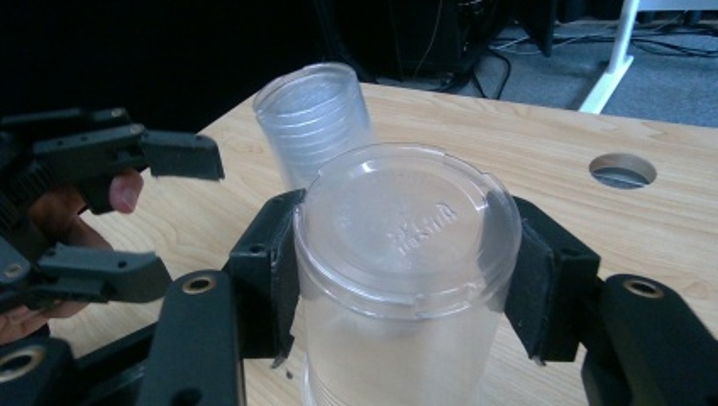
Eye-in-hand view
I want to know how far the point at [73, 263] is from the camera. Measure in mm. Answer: The depth is 131 millimetres.
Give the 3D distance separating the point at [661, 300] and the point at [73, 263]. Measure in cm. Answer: About 17.0 centimetres apart.
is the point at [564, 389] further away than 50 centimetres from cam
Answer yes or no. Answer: No
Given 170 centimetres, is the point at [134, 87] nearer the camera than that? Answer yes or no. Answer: Yes
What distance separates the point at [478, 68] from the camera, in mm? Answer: It's 1786 millimetres away.
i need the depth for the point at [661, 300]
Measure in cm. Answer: Approximately 6.5 centimetres.
